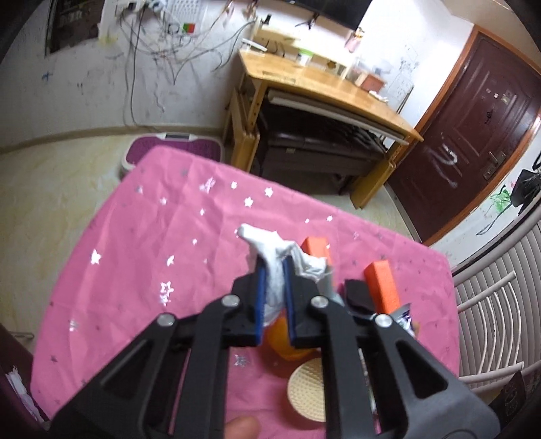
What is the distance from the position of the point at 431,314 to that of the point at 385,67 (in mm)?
1725

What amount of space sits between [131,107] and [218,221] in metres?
1.488

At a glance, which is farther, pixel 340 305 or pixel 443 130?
pixel 443 130

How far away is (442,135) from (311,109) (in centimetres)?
136.1

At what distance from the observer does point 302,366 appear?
12.7 cm

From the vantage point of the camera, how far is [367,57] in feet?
3.629

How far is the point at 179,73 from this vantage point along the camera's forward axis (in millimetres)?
1008

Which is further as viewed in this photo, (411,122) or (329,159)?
(411,122)

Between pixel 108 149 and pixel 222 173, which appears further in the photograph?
pixel 108 149

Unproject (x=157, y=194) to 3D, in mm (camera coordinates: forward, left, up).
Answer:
(211, 132, 22)

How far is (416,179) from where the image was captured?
60.89 inches

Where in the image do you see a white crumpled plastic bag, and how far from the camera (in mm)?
[271,249], 113 mm

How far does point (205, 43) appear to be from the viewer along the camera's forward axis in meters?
0.888

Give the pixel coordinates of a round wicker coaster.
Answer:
(306, 388)

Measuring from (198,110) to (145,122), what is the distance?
423 mm

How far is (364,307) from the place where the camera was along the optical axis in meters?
0.174

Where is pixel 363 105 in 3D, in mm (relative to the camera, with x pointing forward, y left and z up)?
(865, -443, 537)

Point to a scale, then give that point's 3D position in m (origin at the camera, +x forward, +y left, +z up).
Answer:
(194,147), at (1.201, 0.498, 0.418)

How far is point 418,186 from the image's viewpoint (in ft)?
5.039

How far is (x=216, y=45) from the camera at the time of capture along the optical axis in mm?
918

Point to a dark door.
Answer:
[473, 135]
